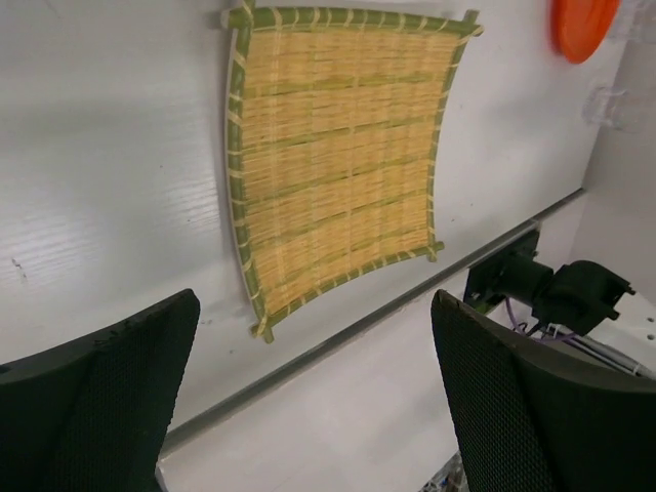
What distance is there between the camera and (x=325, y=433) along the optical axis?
0.444 m

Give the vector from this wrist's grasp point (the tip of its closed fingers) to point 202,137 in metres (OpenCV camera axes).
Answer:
(-0.067, -0.082, 0.085)

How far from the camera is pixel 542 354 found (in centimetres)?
8.7

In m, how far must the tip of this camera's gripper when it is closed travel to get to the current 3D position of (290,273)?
0.162

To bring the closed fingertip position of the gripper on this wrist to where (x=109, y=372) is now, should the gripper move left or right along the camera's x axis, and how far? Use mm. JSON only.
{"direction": "left", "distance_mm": 43}

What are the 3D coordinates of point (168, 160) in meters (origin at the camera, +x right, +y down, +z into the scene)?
(-0.090, -0.050, 0.226)

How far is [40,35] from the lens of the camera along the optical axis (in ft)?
0.561

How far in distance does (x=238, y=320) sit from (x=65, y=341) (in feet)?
0.372

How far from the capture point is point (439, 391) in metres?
0.621

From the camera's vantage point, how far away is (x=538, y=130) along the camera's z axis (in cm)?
51.6

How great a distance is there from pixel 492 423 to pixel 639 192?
2.532ft

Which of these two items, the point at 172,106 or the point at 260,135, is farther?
the point at 260,135

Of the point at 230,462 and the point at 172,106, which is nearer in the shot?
the point at 172,106

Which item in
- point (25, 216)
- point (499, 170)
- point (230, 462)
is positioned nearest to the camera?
point (25, 216)

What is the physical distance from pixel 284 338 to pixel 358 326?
0.309 ft

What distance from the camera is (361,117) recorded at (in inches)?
11.97

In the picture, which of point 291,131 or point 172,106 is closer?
point 172,106

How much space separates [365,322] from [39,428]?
36.3cm

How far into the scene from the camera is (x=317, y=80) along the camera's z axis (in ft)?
0.869

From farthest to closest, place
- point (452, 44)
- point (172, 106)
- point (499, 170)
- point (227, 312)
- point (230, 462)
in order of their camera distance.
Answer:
point (499, 170) > point (230, 462) > point (452, 44) > point (227, 312) > point (172, 106)

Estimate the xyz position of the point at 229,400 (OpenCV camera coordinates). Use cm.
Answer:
(-8.2, 12.4, 33.1)

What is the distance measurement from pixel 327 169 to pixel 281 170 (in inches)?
1.66

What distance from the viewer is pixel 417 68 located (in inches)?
12.50

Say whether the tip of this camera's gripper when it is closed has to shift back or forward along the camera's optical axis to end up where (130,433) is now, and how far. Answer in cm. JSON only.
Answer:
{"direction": "back", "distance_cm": 5.1}

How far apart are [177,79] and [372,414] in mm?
436

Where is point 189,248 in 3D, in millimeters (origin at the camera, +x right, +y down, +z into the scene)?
(-88, -1, 255)

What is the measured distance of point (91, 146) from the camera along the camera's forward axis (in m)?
0.199
